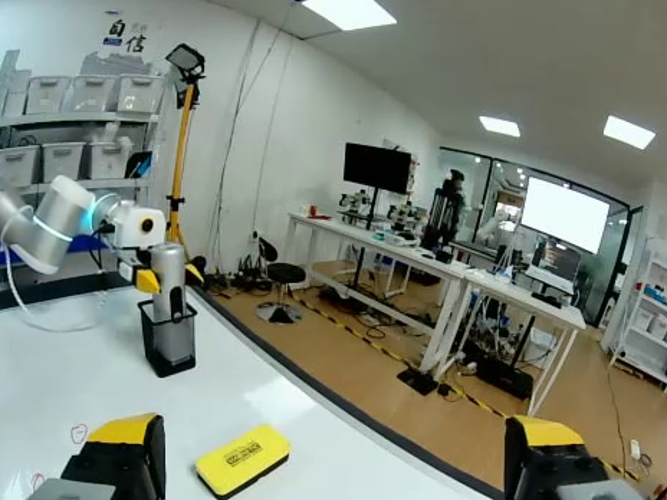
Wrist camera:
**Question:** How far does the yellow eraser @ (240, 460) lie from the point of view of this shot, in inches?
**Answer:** 10 in

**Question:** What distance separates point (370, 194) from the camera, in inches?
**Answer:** 155 in

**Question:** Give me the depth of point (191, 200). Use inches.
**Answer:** 94 in

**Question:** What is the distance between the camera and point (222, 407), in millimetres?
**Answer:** 353 mm

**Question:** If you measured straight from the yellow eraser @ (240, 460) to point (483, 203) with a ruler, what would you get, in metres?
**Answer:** 5.84 m

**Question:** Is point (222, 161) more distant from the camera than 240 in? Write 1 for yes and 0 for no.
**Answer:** 0

